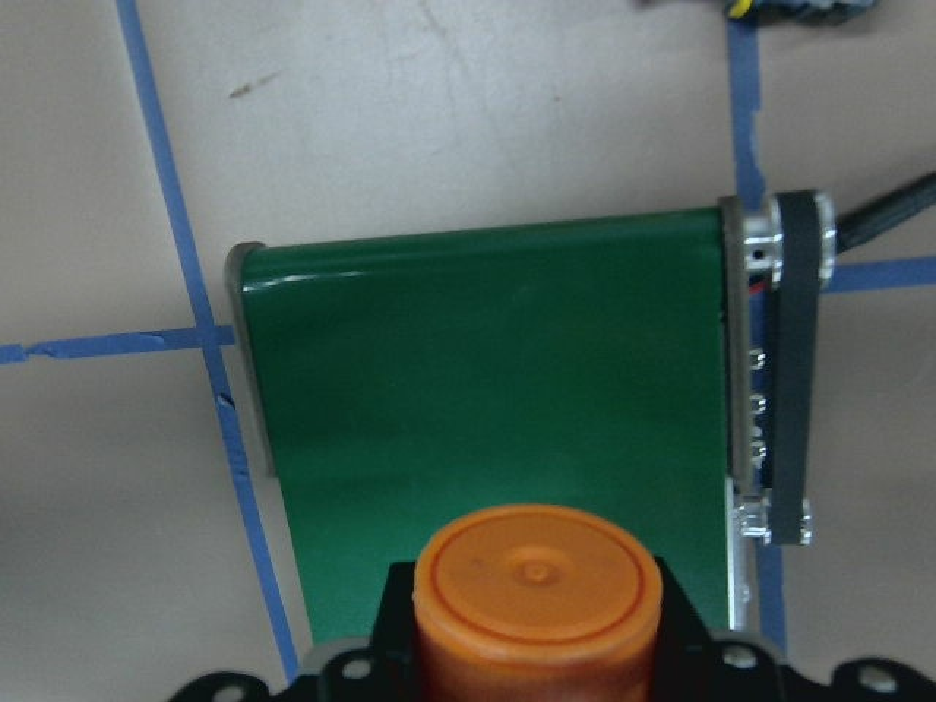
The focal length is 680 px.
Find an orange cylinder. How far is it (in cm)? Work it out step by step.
Position in the image: (537, 598)
Edges: (414, 603), (660, 603)
Span in pixels = 660 - 414 = 246 px
Physical span ~ 4.3 cm
Distance = focal length * physical span / span in pixels = 680 * 4.3 / 246 = 11.9 cm
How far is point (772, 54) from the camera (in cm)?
22.9
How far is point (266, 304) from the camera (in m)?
0.220
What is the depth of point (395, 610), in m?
0.124
